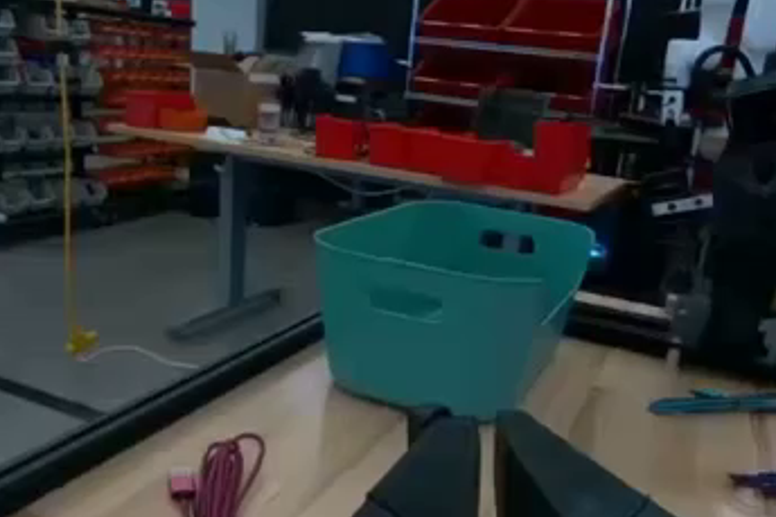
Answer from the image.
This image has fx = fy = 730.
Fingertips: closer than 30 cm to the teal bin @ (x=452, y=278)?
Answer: no
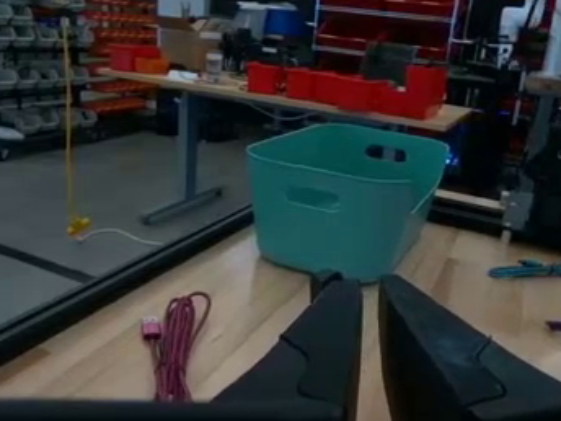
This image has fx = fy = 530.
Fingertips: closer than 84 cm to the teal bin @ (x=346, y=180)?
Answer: yes
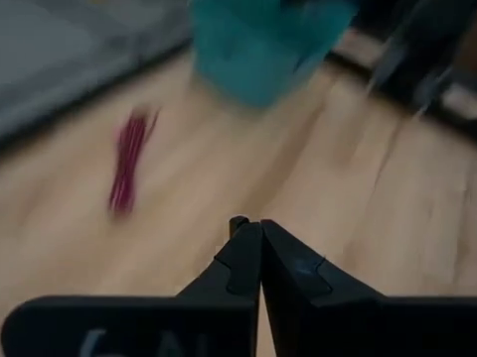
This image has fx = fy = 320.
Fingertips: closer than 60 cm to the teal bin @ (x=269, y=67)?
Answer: yes
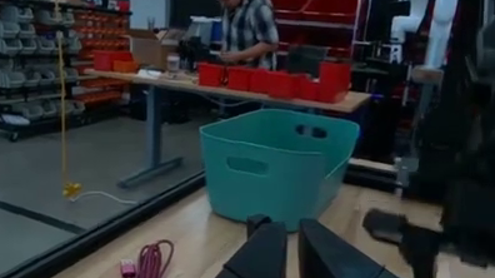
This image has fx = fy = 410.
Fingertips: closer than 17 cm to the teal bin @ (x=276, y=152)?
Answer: no
